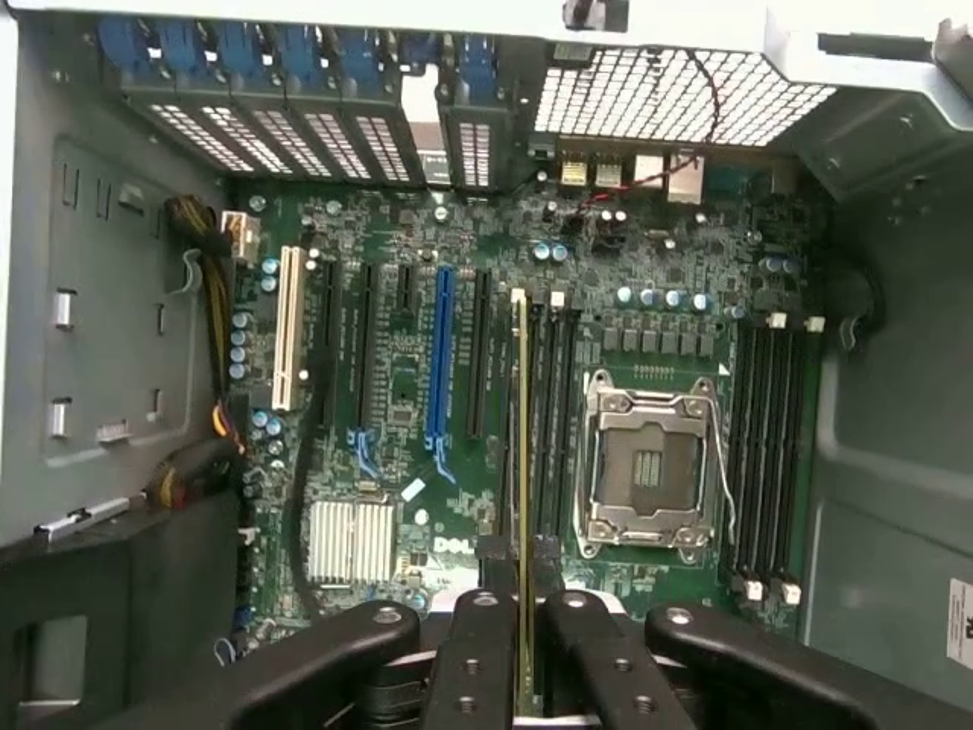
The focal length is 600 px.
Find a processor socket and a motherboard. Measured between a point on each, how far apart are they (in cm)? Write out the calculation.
Processor socket: at (646, 460), depth ≈ 32.8 cm
Motherboard: at (393, 307), depth ≈ 32.9 cm
Offset across the image ≈ 16.2 cm
Depth offset = 32.9 - 32.8 = 0.1 cm
Distance = √(offset across the image² + depth offset²) = √(16.2² + 0.1²) = 16.2 cm
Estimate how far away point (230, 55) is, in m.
0.21
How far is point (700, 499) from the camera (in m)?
0.33
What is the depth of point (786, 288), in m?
0.33
